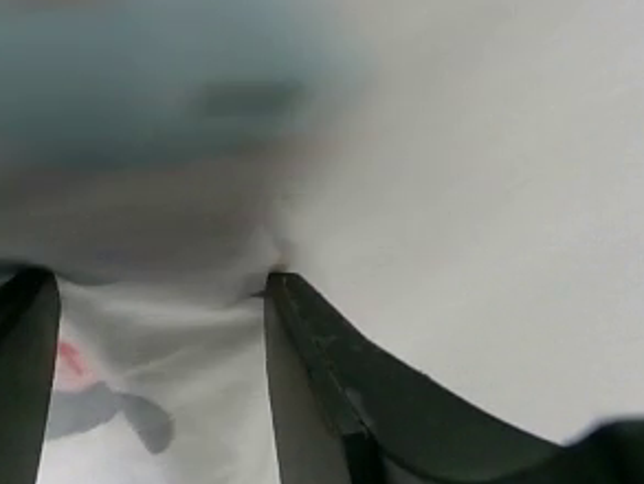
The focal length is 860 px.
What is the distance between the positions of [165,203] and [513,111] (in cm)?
5.9

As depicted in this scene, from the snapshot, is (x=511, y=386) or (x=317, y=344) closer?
(x=317, y=344)

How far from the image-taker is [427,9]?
125 millimetres

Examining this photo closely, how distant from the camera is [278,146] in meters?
0.14

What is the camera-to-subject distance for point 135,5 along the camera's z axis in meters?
0.11

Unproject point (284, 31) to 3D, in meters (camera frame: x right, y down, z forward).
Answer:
(-0.005, -0.029, 0.119)

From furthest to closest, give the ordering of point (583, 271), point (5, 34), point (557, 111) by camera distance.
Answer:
point (583, 271) > point (557, 111) > point (5, 34)

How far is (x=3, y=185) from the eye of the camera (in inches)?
4.91

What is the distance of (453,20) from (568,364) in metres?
0.12

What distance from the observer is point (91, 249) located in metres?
0.14

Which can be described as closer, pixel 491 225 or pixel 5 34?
pixel 5 34

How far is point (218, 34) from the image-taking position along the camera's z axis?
0.380 ft

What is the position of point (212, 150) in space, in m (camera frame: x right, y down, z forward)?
(-0.017, -0.014, 0.132)

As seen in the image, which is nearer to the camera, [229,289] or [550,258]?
[229,289]

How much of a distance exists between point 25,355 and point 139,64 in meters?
0.04

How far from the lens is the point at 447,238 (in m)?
0.17

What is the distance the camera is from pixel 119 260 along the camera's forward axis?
14.5 centimetres

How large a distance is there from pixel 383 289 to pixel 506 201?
29mm

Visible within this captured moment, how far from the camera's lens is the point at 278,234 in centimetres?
15.2

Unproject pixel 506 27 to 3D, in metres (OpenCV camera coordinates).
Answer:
(0.027, -0.032, 0.132)

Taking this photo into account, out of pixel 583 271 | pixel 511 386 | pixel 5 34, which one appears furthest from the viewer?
pixel 511 386

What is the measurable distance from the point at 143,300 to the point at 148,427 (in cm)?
4.1

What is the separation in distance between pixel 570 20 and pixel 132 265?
0.264 ft
